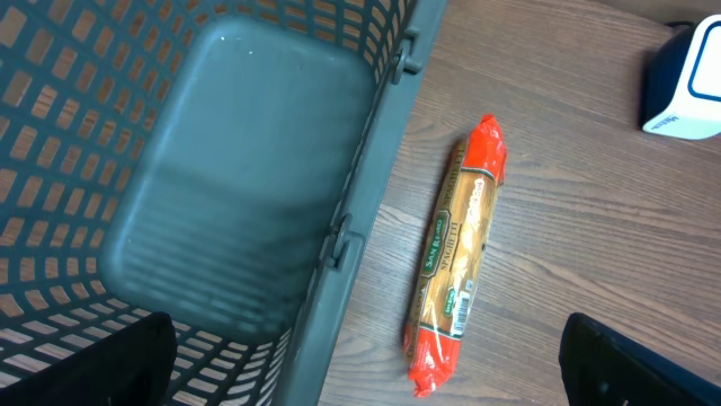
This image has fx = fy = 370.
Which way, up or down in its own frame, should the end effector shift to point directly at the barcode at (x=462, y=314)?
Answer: down
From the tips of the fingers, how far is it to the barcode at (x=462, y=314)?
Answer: 32.3cm
